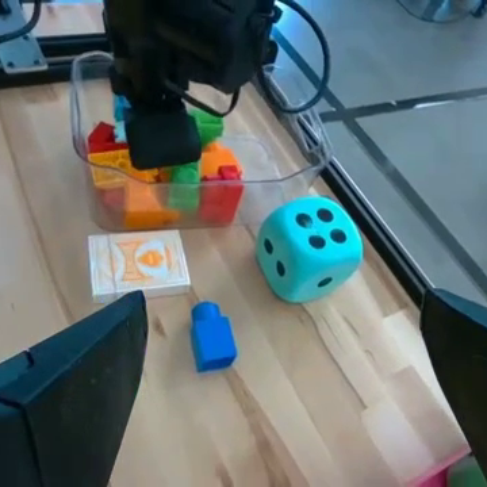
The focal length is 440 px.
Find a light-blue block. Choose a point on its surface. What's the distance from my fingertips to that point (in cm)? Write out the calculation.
Where the fingertips would meet: pixel (296, 314), depth ~ 10.9 cm
Light-blue block: pixel (307, 244), depth ~ 41.4 cm
Ahead = object depth - fingertip depth = 41.4 - 10.9 = 30.5 cm
Right of the fingertips ~ 4.0 cm
Down from the fingertips ~ -1.4 cm
Total distance = sqrt(ahead**2 + right**2 + down**2) = sqrt(30.5**2 + 4.0**2 + (-1.4)**2) = 30.8 cm
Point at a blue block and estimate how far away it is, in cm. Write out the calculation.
Position in the image: (215, 351)
Opposite edges: (207, 302), (217, 369)
Apparent size = sqrt((217 - 207)**2 + (369 - 302)**2) = 68 px
Real size ~ 6.1 cm
Depth = focal length * real size / apparent size = 440 * 6.1 / 68 = 39.5 cm
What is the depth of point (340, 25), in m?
2.759
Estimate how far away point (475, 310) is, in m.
0.091
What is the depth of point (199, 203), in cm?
45.3
